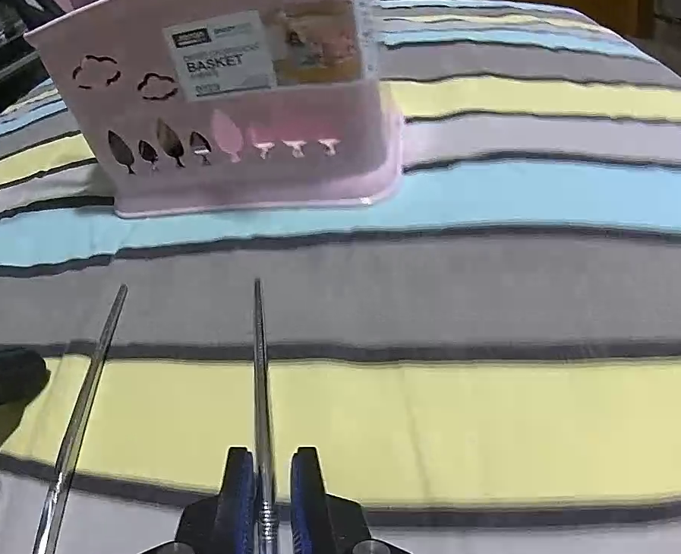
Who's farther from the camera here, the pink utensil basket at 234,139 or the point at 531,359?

the pink utensil basket at 234,139

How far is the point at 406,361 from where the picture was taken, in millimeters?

141 millimeters

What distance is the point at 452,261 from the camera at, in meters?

0.166 meters

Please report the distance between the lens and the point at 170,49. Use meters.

0.155 meters

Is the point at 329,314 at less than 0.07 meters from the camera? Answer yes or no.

no

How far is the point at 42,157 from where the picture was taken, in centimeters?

29.8 centimeters

